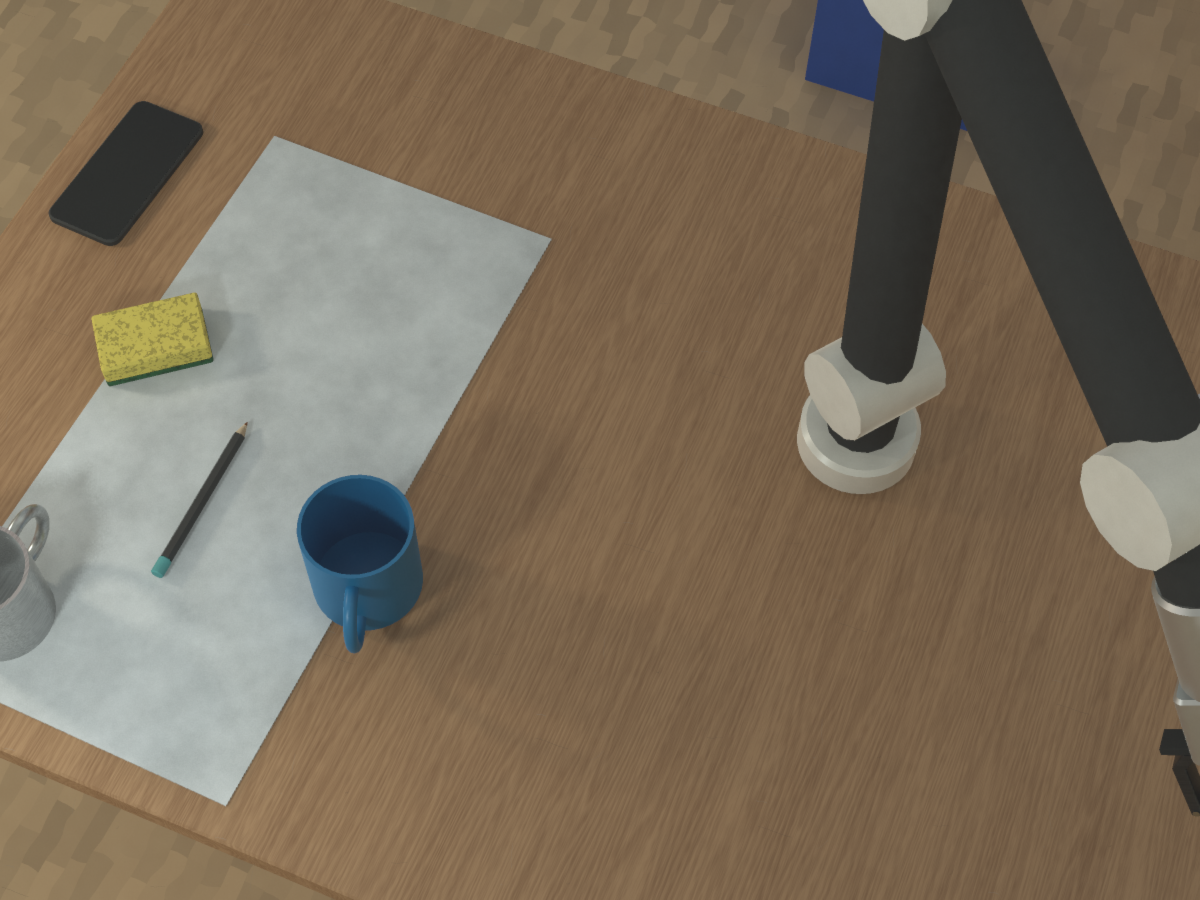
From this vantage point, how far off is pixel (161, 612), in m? 1.4
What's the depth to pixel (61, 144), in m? 2.7
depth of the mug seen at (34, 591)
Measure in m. 1.3
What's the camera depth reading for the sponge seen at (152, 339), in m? 1.5
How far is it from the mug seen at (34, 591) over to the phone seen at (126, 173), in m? 0.4
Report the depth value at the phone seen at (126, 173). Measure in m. 1.6
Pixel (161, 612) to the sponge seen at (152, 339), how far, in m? 0.2
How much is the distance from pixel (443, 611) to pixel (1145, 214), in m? 1.6
